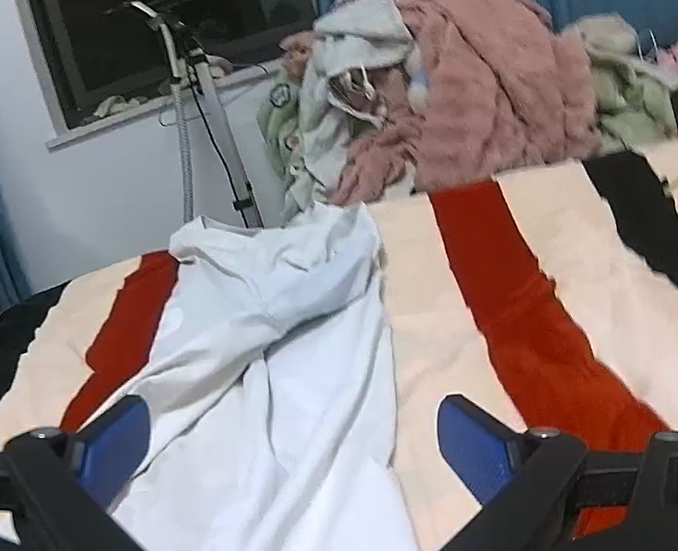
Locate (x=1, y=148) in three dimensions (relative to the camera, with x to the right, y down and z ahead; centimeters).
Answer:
(-119.7, -45.7, 176.7)

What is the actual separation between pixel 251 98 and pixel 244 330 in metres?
1.353

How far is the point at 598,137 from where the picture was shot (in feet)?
4.082

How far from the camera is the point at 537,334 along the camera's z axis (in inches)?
17.49

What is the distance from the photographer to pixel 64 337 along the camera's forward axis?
599mm

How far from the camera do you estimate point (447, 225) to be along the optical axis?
0.652 m

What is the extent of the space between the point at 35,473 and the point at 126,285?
2.168 feet

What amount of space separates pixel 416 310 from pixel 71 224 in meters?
1.707

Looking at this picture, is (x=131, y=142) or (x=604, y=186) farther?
(x=131, y=142)

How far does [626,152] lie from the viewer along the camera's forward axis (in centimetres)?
69.4

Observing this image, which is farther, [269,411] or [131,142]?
[131,142]

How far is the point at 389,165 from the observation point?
1.303 metres

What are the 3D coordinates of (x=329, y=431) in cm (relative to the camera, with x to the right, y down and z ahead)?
(-0.6, 10.3, 37.0)

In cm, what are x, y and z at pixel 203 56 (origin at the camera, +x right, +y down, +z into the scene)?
(-35.1, -57.7, 140.9)

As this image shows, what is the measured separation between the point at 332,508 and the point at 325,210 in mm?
441

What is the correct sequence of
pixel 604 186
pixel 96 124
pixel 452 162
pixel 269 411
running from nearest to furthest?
pixel 269 411 → pixel 604 186 → pixel 452 162 → pixel 96 124

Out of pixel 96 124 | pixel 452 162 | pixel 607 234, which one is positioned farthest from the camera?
pixel 96 124

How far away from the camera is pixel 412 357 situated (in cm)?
44.7

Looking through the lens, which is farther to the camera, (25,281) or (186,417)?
(25,281)

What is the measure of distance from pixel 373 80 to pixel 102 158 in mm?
1030

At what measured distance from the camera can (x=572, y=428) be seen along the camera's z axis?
13.29 inches

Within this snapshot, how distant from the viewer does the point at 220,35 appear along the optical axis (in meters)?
1.812

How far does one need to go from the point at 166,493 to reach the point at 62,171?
1761 mm
